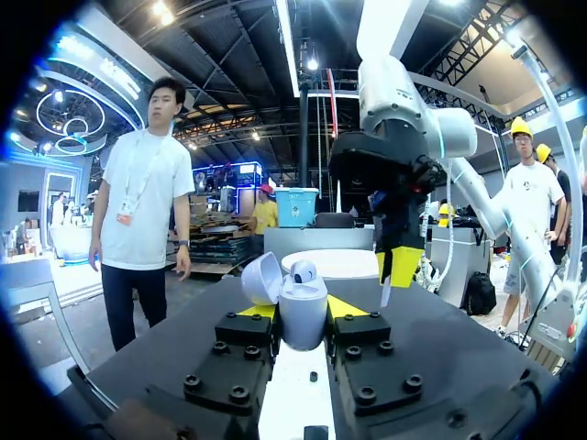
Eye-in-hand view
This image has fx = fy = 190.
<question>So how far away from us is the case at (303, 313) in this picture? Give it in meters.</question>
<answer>0.087 m.</answer>
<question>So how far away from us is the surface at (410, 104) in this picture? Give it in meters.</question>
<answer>0.178 m.</answer>
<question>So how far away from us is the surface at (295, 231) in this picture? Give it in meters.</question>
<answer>1.406 m.</answer>
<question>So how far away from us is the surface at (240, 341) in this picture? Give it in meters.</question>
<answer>0.069 m.</answer>
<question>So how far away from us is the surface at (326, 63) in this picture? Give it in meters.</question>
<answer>2.479 m.</answer>
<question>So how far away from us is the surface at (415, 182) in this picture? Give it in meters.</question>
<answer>0.159 m.</answer>
